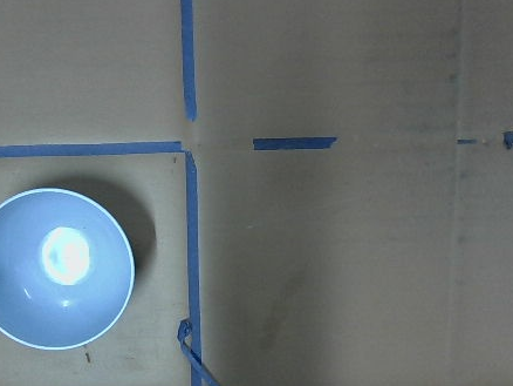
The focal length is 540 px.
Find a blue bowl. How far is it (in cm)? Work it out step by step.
Position in the image: (49, 265)
Opposite edges: (52, 189), (52, 349)
Apparent size = 349 - 189 = 160 px
True size: about 13.3 cm
Distance from the camera = focal length * true size / apparent size = 540 * 13.3 / 160 = 44.9 cm
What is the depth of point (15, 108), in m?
0.475
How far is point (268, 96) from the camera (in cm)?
47.3
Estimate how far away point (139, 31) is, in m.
0.465
